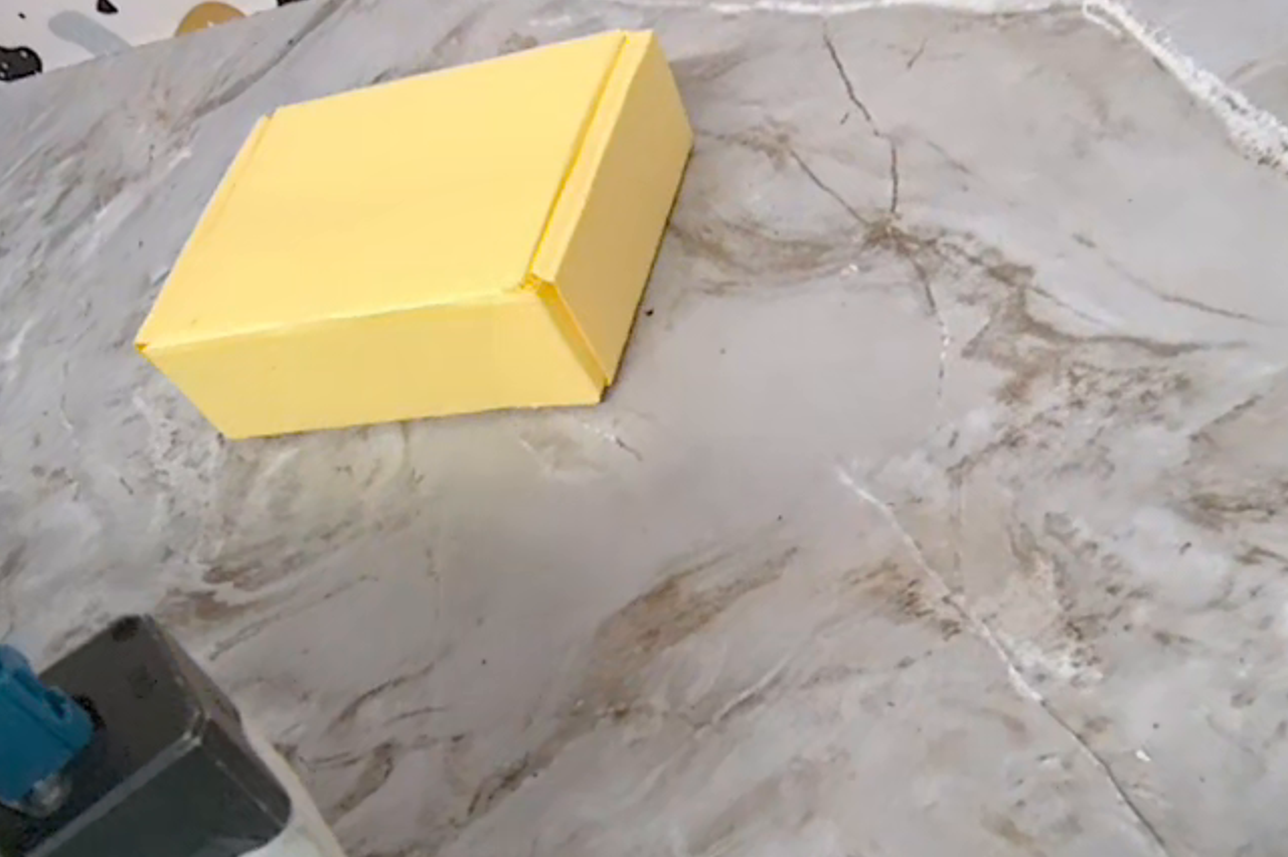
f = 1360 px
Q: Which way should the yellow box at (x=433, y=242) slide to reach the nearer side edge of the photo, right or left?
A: left
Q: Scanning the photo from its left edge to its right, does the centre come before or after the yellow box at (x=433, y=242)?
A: after
